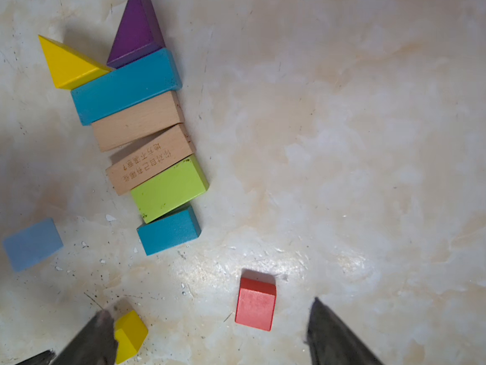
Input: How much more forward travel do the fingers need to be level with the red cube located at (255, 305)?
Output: Around 3.8 inches forward.
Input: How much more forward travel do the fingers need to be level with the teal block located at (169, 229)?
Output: Around 5.1 inches forward.
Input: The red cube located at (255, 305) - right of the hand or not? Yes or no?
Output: yes
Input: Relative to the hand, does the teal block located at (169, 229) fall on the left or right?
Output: Going by the photo, left.
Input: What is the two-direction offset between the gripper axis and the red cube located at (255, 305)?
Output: The sideways and vertical offset from the gripper's axis to the red cube located at (255, 305) is 1.3 inches right and 4.3 inches down.
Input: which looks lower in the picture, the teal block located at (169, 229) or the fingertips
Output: The fingertips are lower in the picture.
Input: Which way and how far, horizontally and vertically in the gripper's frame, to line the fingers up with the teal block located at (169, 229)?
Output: The gripper should go 1.5 inches left and 2.5 inches down.
